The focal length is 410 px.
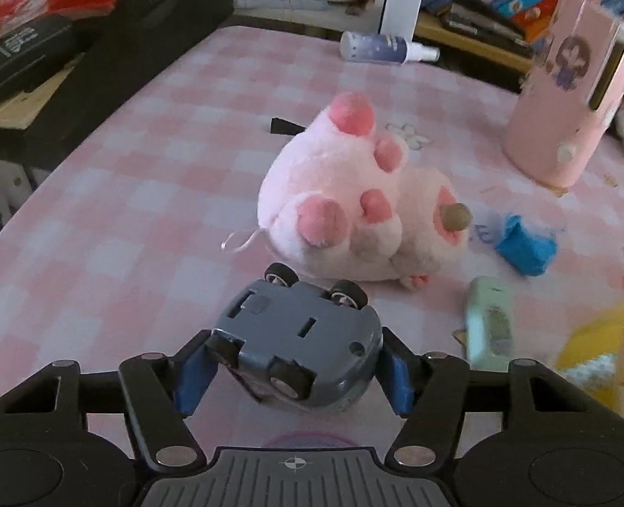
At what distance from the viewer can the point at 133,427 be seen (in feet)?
0.222

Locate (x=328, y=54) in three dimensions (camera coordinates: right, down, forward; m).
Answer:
(0.020, -0.229, 0.429)

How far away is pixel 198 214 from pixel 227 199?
0.023 metres

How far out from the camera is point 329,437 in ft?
0.561

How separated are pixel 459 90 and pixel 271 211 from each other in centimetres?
33.9

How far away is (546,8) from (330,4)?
331 millimetres

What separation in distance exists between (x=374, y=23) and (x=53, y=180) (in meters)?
0.463

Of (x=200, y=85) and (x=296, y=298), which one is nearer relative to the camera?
(x=296, y=298)

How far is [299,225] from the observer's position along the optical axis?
0.173 metres

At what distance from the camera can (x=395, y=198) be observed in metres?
0.185

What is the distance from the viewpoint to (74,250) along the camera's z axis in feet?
0.704

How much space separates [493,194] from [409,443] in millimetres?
278

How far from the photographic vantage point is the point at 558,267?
0.259 meters

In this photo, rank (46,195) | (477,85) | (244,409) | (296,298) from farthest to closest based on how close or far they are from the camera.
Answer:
(477,85)
(46,195)
(244,409)
(296,298)

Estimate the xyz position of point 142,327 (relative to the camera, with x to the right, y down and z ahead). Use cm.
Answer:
(-8.6, 3.8, 19.3)

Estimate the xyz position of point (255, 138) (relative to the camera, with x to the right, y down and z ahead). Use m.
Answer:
(-0.044, -0.088, 0.304)

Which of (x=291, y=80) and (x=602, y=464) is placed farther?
(x=291, y=80)

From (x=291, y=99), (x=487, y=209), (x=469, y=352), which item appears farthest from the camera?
(x=291, y=99)

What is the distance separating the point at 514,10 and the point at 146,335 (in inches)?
22.78

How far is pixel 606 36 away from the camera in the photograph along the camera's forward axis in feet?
0.691

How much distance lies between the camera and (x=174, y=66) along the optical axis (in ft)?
1.230

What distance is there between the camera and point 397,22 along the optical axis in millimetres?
429

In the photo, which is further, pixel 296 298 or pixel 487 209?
pixel 487 209
